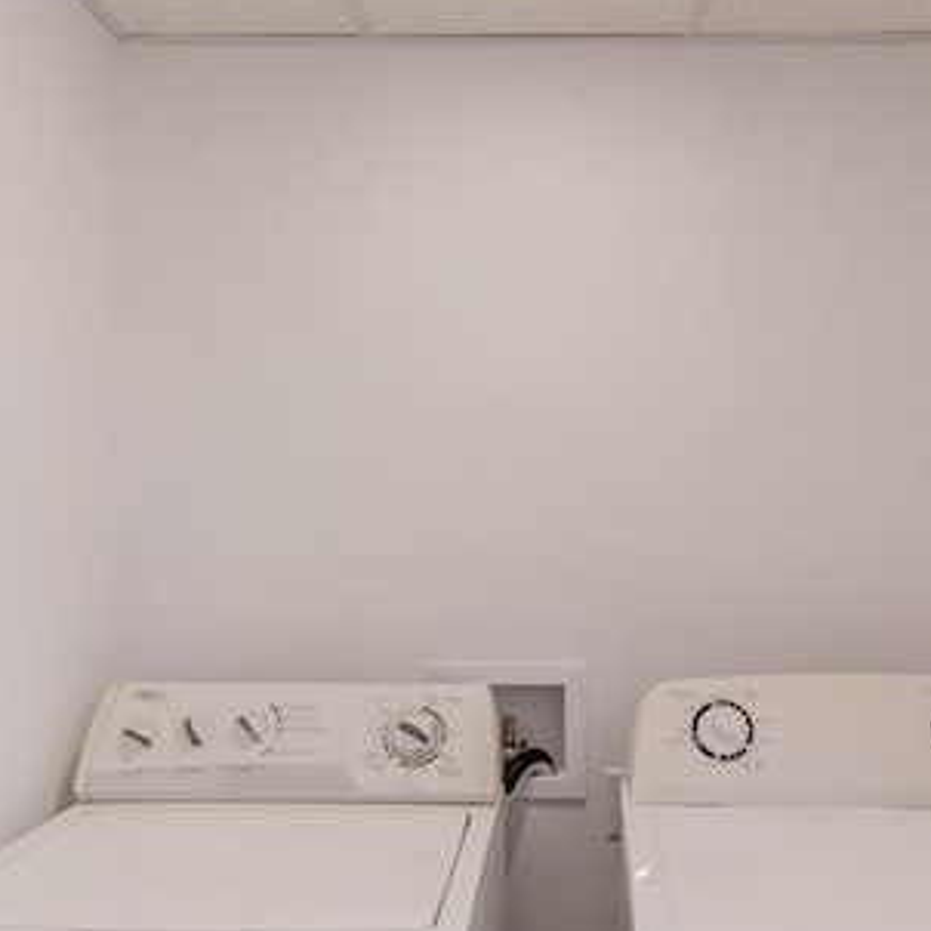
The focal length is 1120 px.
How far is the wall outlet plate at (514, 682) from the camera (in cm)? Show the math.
Edge pixels: (433, 678), (589, 679)
Real span ~ 25.3 cm
Span in pixels = sqrt((589 - 433)**2 + (679 - 678)**2) = 156 px
Depth = focal length * real span / span in pixels = 1120 * 25.3 / 156 = 181.6 cm
